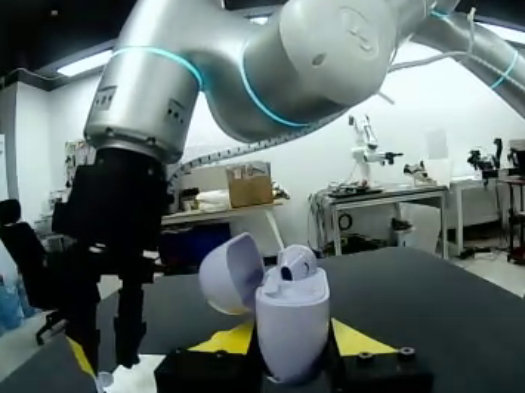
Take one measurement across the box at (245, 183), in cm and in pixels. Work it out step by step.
True size ≈ 34.3 cm
Edge pixels: (228, 186), (270, 181)
Apparent size = sqrt((270 - 228)^2 + (186 - 181)^2) = 42 px
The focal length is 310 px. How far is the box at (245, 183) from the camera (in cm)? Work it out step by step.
Depth = focal length * true size / apparent size = 310 * 34.3 / 42 = 253.2 cm
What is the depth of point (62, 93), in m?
2.96
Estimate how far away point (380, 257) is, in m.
0.65
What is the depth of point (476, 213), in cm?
317.6
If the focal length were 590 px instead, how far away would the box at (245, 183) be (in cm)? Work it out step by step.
Depth = focal length * true size / apparent size = 590 * 34.3 / 42 = 481.8 cm
